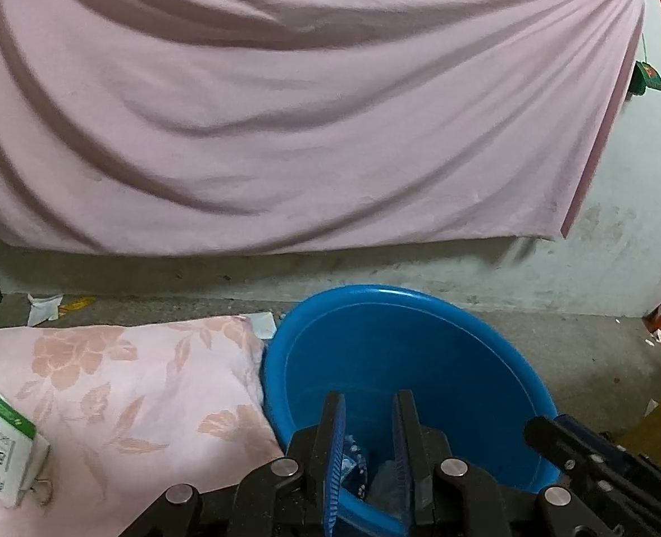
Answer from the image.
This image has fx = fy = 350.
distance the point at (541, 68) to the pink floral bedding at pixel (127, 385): 99 centimetres
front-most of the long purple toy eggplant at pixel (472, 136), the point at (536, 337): no long purple toy eggplant in view
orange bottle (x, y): no orange bottle visible
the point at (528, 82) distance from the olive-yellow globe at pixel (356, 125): not found
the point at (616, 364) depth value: 114 centimetres
